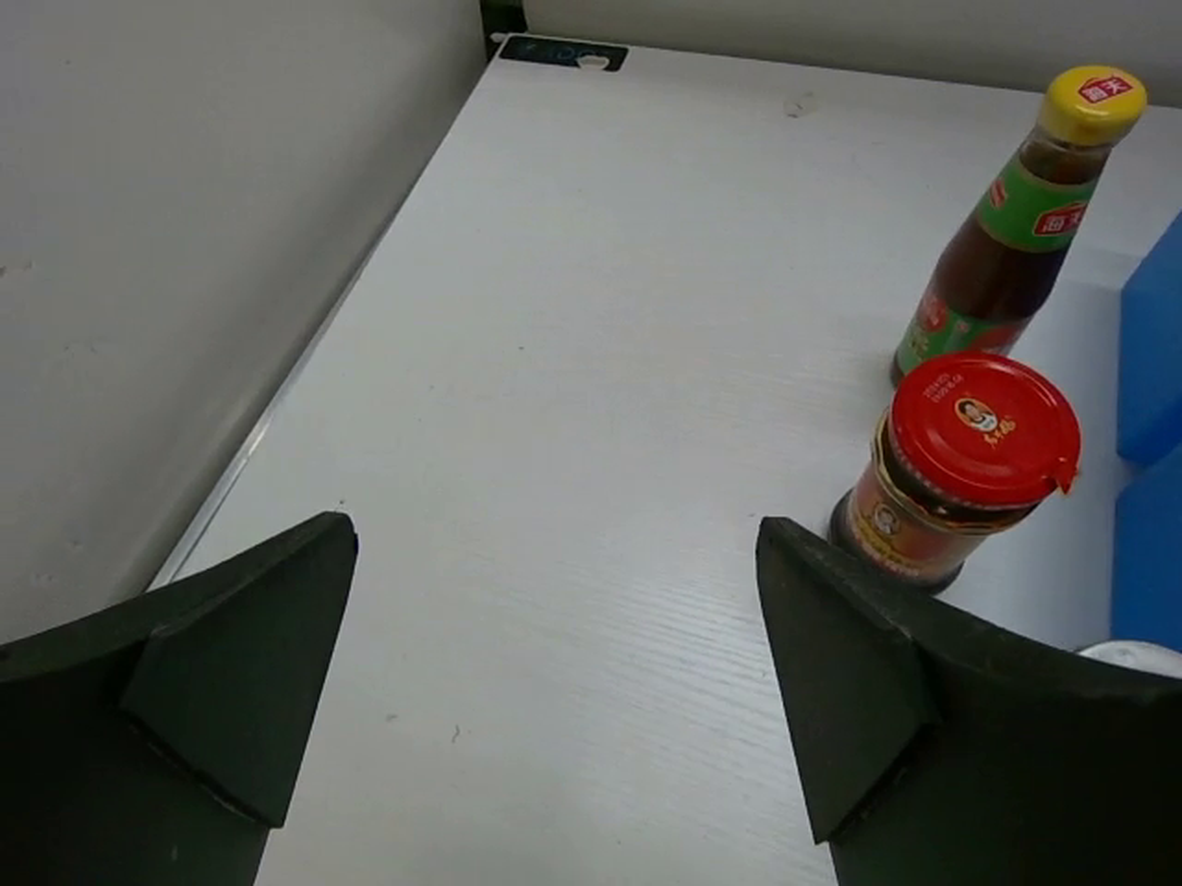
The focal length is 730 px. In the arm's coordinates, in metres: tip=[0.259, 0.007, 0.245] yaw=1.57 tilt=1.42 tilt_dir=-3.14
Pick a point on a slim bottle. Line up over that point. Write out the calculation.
Slim bottle: at (1000, 266)
Where the gripper would land: (594, 732)
Gap right in the image: about 0.190 m
Gap up in the image: about 0.178 m
Image right, in the arm's axes = (cos(yaw), sin(yaw)) = (cos(1.57), sin(1.57)) = (0.001, 1.000)
Image up, in the arm's axes = (-sin(yaw), cos(yaw)) = (-1.000, 0.001)
Move = gap right * image right + gap up * image up = 0.190 * (0.001, 1.000) + 0.178 * (-1.000, 0.001) = (-0.178, 0.190) m
Target = tip + move = (0.259, 0.007) + (-0.178, 0.190) = (0.081, 0.197) m
Distance to move = sqrt((-0.178)^2 + 0.190^2) = 0.260 m
Lined up before moving (within 0.02 m)? 0.260 >= 0.02, so no
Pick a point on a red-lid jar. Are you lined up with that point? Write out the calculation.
Red-lid jar: at (979, 434)
Where the gripper would land: (594, 732)
Gap right in the image: about 0.146 m
Gap up in the image: about 0.078 m
Image right, in the arm's axes = (cos(yaw), sin(yaw)) = (cos(1.57), sin(1.57)) = (0.001, 1.000)
Image up, in the arm's axes = (-sin(yaw), cos(yaw)) = (-1.000, 0.001)
Move = gap right * image right + gap up * image up = 0.146 * (0.001, 1.000) + 0.078 * (-1.000, 0.001) = (-0.078, 0.146) m
Target = tip + move = (0.259, 0.007) + (-0.078, 0.146) = (0.181, 0.153) m
Distance to move = sqrt((-0.078)^2 + 0.146^2) = 0.166 m
Lined up (within 0.02 m)? 0.166 >= 0.02, so no
